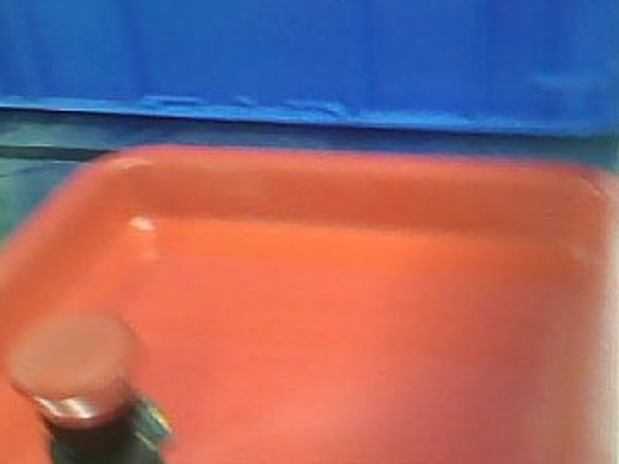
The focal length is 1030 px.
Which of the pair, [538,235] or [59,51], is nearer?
[538,235]

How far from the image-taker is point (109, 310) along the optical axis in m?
0.445

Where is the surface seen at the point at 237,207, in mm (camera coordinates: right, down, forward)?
(-34, -11, 492)

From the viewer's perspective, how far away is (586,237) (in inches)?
17.15

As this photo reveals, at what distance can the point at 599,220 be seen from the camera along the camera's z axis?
426 mm

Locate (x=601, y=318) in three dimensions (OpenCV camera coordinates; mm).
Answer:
(110, 33, 390)

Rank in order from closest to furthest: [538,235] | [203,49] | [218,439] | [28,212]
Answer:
[218,439]
[538,235]
[28,212]
[203,49]

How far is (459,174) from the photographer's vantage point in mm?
453

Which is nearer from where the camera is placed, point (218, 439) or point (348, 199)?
point (218, 439)

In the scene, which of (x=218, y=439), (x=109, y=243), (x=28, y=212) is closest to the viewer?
(x=218, y=439)

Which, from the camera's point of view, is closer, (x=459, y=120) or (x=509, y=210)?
(x=509, y=210)

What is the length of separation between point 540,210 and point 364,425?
0.136 meters

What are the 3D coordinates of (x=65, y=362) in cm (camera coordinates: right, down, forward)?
(-6.9, 3.7, 29.2)

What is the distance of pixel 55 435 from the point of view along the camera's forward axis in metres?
0.300

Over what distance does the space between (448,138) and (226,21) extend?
0.444 ft

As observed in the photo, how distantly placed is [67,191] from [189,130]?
0.410 feet

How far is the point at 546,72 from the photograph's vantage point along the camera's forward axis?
522 mm

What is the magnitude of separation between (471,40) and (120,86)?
20.8cm

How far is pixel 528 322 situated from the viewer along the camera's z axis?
408 millimetres

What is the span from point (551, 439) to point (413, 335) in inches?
3.10

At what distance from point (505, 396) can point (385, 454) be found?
51mm

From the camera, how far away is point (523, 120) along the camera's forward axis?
0.537 m

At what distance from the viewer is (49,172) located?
57.1cm
